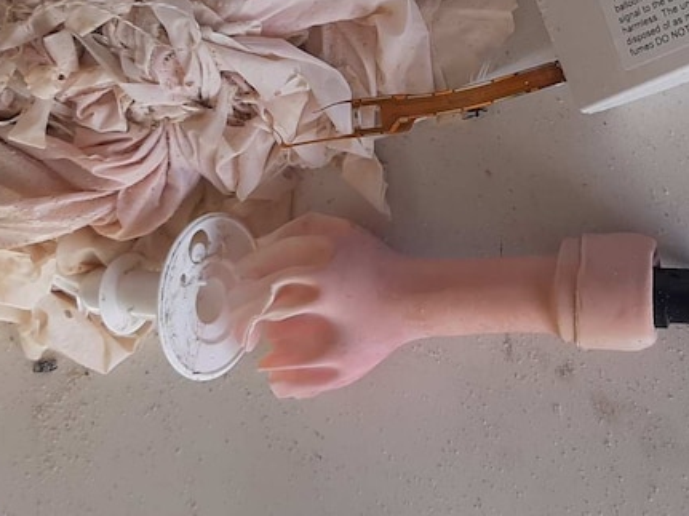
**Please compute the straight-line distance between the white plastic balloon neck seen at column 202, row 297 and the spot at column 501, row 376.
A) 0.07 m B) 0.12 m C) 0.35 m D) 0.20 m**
B) 0.12 m

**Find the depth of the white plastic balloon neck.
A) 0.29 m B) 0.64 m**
B) 0.64 m

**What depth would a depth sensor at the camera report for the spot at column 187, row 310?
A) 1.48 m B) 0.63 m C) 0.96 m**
B) 0.63 m

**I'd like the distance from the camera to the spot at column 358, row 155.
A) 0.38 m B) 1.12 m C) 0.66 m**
C) 0.66 m

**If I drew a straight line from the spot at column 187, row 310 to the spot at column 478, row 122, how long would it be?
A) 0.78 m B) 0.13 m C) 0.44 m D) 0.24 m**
B) 0.13 m

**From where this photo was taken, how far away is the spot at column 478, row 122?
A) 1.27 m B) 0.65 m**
B) 0.65 m

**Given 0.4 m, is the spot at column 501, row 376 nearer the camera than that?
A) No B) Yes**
A) No

